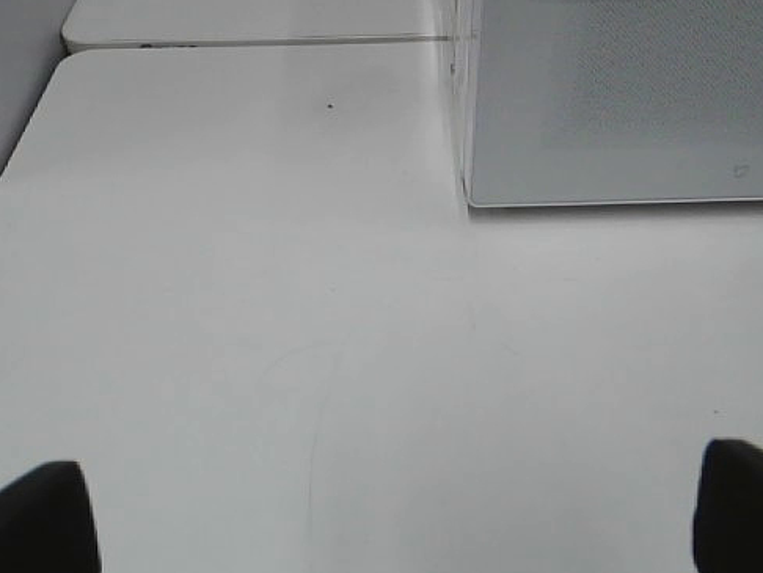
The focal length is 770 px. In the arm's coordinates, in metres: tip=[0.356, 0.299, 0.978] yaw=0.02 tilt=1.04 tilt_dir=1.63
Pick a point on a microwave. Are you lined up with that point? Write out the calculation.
Microwave: at (594, 96)
Going straight down, the gripper lands: below the image
Error right in the image ≈ 0.107 m
Error up in the image ≈ 0.344 m
Image right, in the arm's axes = (cos(yaw), sin(yaw)) = (cos(0.02), sin(0.02)) = (1.000, 0.020)
Image up, in the arm's axes = (-sin(yaw), cos(yaw)) = (-0.020, 1.000)
Move = error right × image right + error up × image up = 0.107 × (1.000, 0.020) + 0.344 × (-0.020, 1.000) = (0.100, 0.346) m
Goal = tip + move = (0.356, 0.299) + (0.100, 0.346) = (0.456, 0.645) m
Length of the move = √(0.100² + 0.346²) = 0.360 m
Lined up (within 0.02 m)? 0.360 ≥ 0.02, so no
